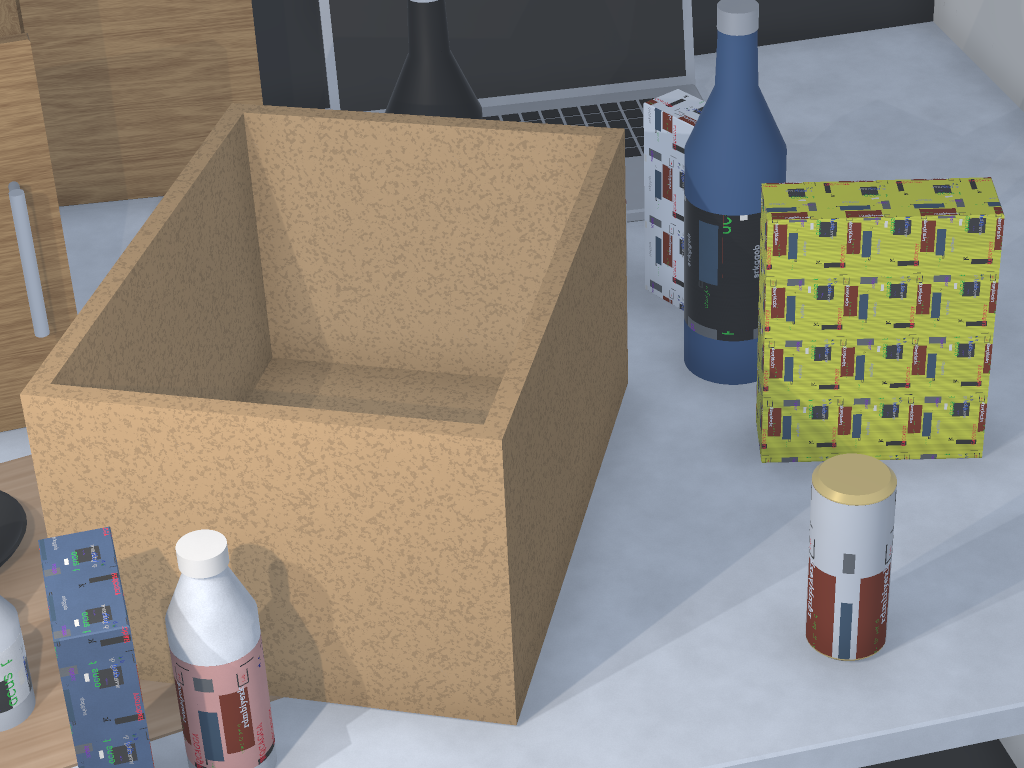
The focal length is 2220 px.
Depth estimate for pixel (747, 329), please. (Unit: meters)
1.70 m

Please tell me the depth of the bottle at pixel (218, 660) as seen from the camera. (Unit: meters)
1.31 m

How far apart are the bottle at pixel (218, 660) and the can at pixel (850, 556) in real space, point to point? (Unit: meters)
0.40 m

